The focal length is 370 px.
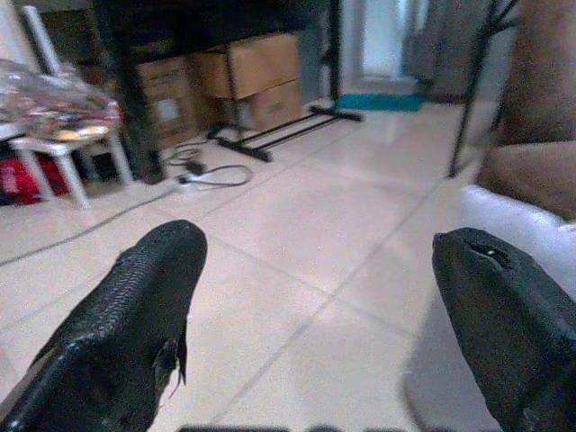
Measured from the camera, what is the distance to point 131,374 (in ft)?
0.21

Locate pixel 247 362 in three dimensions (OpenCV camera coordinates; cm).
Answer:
(-9.4, 29.9, 74.8)

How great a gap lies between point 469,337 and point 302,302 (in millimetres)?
807

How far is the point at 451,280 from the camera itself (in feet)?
0.30

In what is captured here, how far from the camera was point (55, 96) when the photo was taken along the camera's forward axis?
112.9cm

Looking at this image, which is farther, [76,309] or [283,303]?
[283,303]

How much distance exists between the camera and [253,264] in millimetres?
994

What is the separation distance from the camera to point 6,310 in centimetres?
89.8

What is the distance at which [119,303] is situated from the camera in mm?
62

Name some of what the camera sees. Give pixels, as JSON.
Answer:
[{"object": "cable", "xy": [202, 172]}]

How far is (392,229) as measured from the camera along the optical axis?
108.2 cm

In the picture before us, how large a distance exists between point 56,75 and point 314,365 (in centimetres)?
116.3

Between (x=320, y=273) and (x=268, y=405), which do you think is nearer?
(x=268, y=405)

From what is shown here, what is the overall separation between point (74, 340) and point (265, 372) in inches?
28.76

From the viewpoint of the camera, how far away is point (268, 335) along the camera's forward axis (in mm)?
801

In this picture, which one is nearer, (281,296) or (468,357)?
(468,357)

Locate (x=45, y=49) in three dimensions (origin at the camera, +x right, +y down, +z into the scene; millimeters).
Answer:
(-943, -629, 1376)

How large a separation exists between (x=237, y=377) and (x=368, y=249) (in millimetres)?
486
